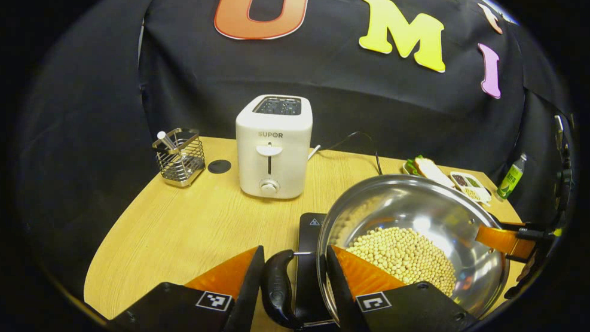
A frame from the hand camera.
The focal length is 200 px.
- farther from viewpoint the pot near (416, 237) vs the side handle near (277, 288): The pot.
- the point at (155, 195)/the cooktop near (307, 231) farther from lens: The point at (155, 195).
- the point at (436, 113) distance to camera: 0.522 meters.
